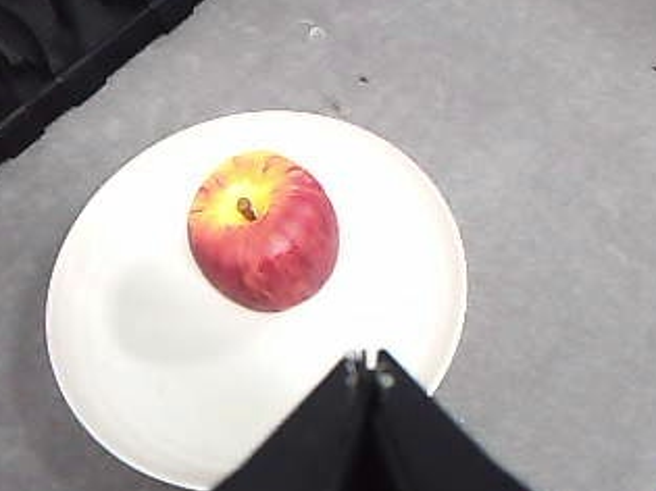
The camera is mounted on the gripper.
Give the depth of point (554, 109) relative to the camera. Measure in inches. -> About 20.5in
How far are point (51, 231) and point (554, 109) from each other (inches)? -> About 11.2in
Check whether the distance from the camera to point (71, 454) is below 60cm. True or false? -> True
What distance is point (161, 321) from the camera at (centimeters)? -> About 48.1cm
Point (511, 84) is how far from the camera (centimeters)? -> About 53.2cm
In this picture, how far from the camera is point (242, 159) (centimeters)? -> About 46.9cm
